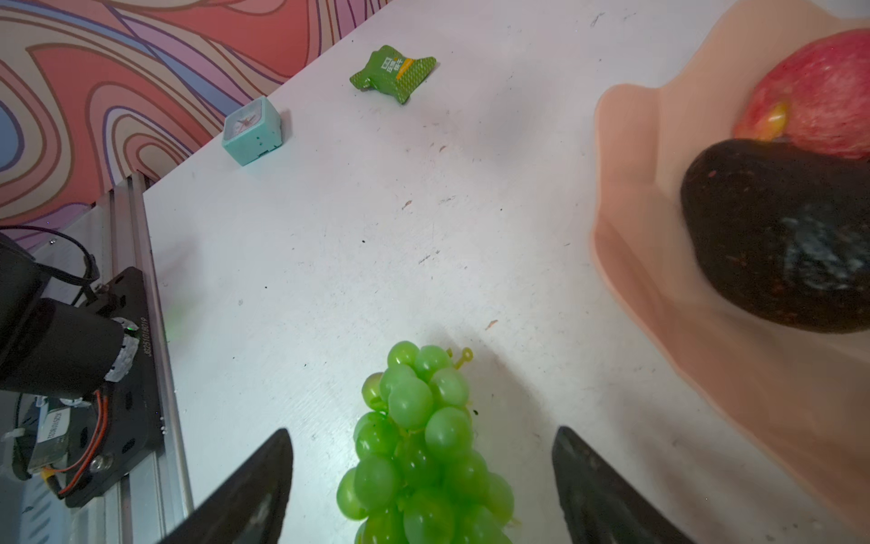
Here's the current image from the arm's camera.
Question: To shift a zoomed-in viewing window from the avocado over to the green packet at pixel (391, 72), would the window move left or right?
Answer: Left.

Question: A laser rangefinder at the camera fires one pulse that strikes both the avocado and the teal clock. Does the reflection off the avocado come back later?
Answer: No.

Question: If a photographer sorted just the green packet at pixel (391, 72) and the avocado into near and far layers, would the green packet at pixel (391, 72) go in the foreground or the background?
Answer: The background.

Question: To get the teal clock more centred, should the arm rotate the camera a bit right?
Answer: No.

Question: Moving the center of a region of interest from the avocado over to the green packet at pixel (391, 72), is the horizontal move to the left or right?
Answer: Left.

